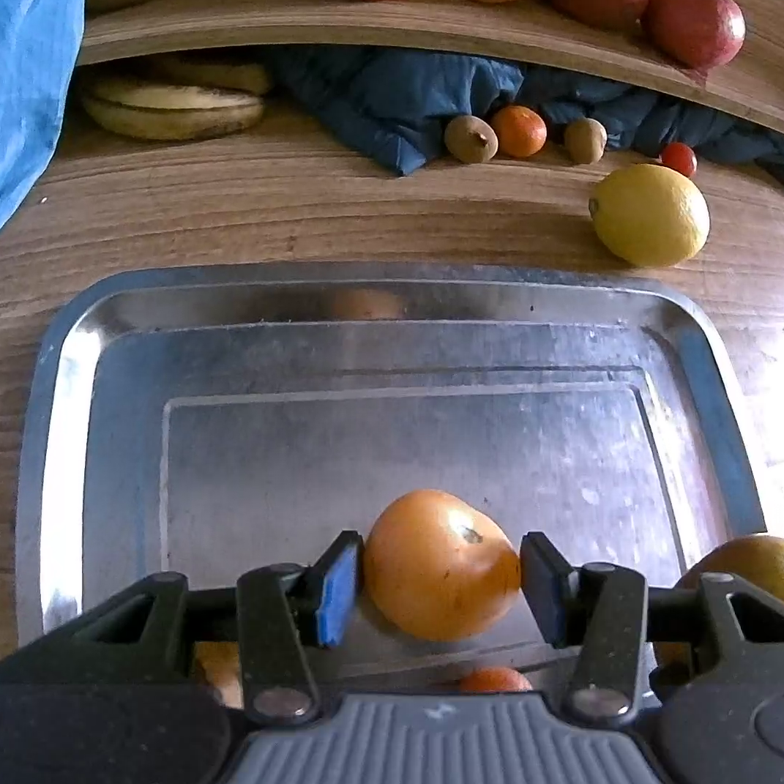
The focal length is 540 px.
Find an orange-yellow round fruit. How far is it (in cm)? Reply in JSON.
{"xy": [442, 571], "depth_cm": 13.8}
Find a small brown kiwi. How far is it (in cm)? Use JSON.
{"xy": [471, 138], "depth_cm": 26.1}
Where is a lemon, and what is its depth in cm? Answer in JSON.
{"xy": [649, 214], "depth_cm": 23.7}
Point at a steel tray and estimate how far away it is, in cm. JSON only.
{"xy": [218, 419], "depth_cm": 19.0}
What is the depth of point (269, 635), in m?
0.074
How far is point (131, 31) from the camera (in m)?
0.186
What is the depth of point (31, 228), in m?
0.203
